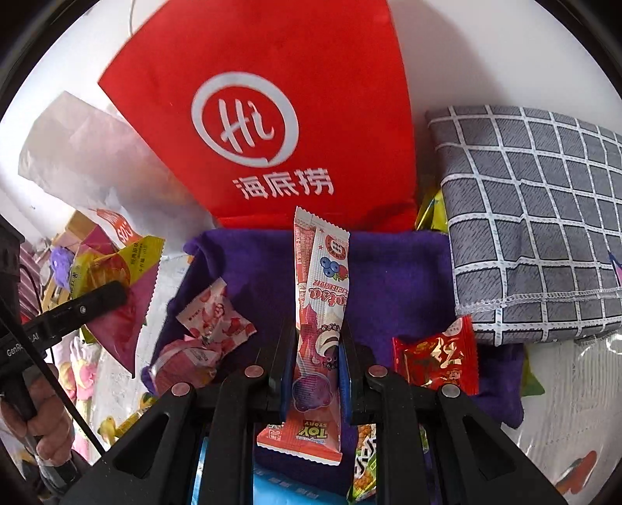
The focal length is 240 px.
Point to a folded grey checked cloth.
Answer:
(536, 225)

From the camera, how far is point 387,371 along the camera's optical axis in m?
0.079

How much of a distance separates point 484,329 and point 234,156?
0.740 ft

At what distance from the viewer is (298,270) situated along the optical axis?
0.367ft

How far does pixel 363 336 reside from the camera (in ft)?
0.638

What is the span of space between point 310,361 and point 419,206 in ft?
0.560

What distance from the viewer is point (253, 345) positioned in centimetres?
22.3

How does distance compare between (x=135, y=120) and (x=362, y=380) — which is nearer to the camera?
(x=362, y=380)

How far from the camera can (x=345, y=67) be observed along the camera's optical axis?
0.098 m

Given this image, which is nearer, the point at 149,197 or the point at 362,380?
the point at 362,380

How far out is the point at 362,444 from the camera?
121 mm

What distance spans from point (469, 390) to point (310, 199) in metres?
0.194

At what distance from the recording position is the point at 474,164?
6.46 inches

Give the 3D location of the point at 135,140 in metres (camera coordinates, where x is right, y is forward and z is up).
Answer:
(-0.219, 0.199, 0.150)

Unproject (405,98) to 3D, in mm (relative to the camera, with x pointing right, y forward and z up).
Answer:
(52, 108, 97)

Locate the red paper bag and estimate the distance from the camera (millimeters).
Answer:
(280,116), 134 millimeters

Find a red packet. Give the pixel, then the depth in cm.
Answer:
(435, 357), 13.9 cm

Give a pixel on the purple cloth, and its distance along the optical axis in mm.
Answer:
(396, 279), 206 mm

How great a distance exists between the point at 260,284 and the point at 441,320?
18.3 cm

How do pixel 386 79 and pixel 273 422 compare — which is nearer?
pixel 273 422

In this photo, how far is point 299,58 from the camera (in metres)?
0.096
